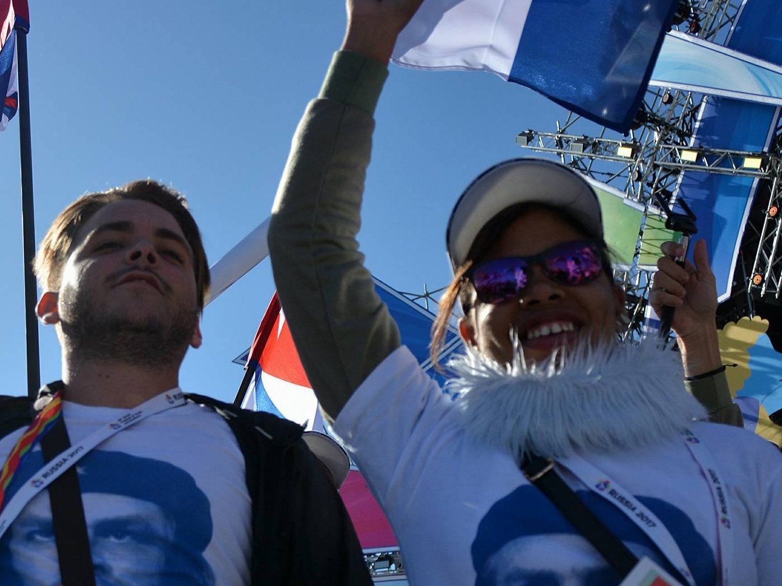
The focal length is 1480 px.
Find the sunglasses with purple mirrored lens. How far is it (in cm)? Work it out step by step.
Pixel: (551, 264)
Endpoints: (473, 285), (602, 256)
Size in pixels = √((602 − 473)² + (285 − 256)²) = 132 px
Physical size ≈ 14.1 cm
Distance = focal length × physical size ÷ size in pixels = 1480 × 14.1 ÷ 132 = 158.1 cm
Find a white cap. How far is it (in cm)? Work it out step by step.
Pixel: (516, 193)
Endpoints: (449, 217), (588, 183)
Size in pixels = √((588 − 449)² + (217 − 183)²) = 143 px
Physical size ≈ 15.7 cm
Distance = focal length × physical size ÷ size in pixels = 1480 × 15.7 ÷ 143 = 162.5 cm
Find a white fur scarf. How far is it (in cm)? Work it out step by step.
Pixel: (575, 400)
Endpoints: (459, 402), (692, 398)
Size in pixels = √((692 − 459)² + (402 − 398)²) = 233 px
Physical size ≈ 23.0 cm
Distance = focal length × physical size ÷ size in pixels = 1480 × 23.0 ÷ 233 = 146.1 cm
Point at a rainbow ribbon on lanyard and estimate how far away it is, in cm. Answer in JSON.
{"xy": [21, 454], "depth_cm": 156.6}
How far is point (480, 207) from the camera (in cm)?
163.2
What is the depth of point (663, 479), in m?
1.408
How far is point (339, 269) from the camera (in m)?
1.536
